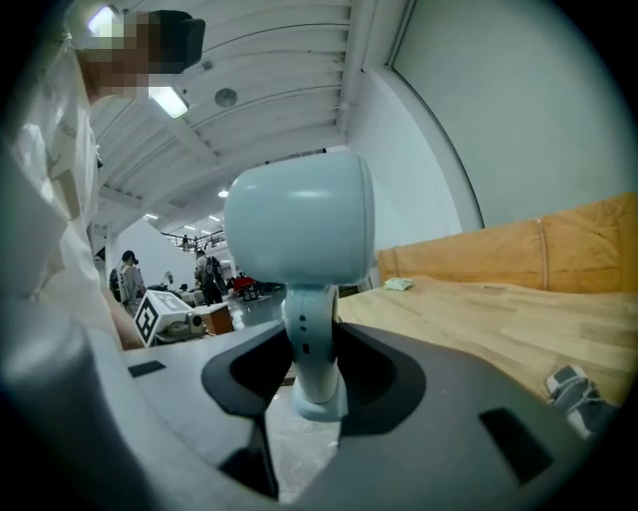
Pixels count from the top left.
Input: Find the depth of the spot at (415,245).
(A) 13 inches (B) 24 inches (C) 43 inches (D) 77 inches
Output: C
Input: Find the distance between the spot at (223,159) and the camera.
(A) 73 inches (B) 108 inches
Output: A
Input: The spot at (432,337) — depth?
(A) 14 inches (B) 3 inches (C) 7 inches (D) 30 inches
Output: A
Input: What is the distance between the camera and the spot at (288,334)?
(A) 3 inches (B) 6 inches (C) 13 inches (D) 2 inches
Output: A
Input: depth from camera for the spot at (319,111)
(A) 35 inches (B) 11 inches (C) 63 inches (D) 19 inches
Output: C
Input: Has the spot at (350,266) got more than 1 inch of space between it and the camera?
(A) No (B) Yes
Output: B
